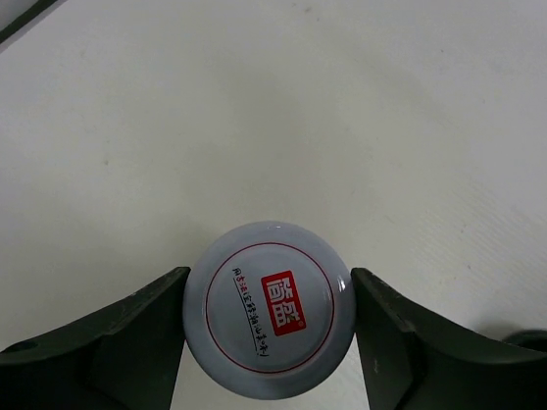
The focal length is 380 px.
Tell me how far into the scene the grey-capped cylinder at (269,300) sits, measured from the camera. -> 132 mm
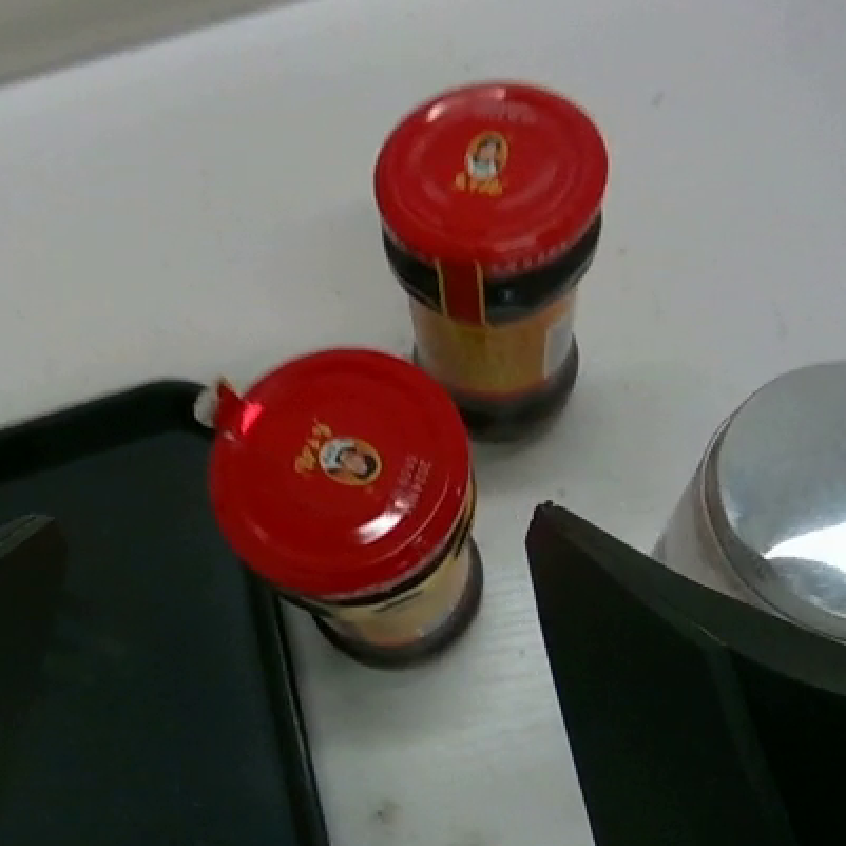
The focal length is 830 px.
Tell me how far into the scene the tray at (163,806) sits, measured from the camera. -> 307 mm
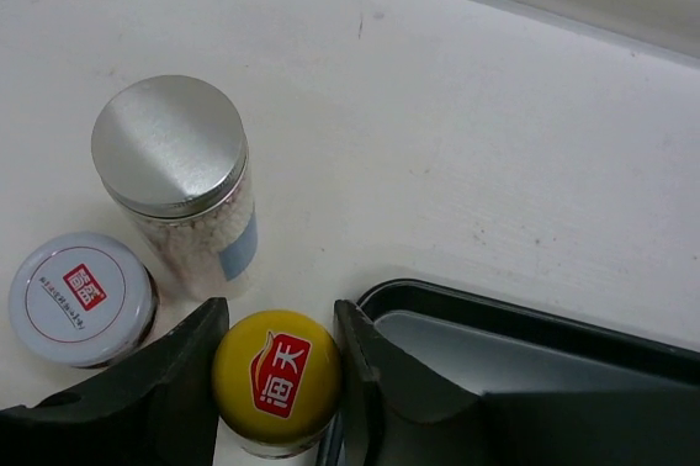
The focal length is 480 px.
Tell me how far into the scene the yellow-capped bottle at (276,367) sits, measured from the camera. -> 113 mm
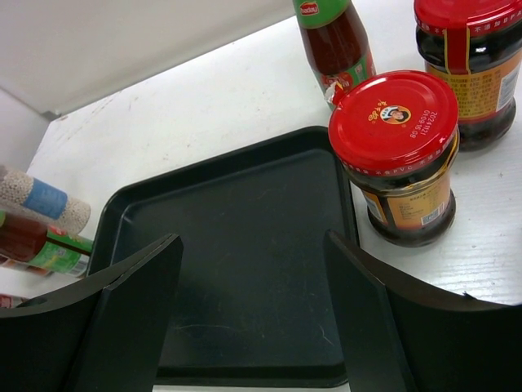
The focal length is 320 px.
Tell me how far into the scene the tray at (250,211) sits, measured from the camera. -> 355 mm
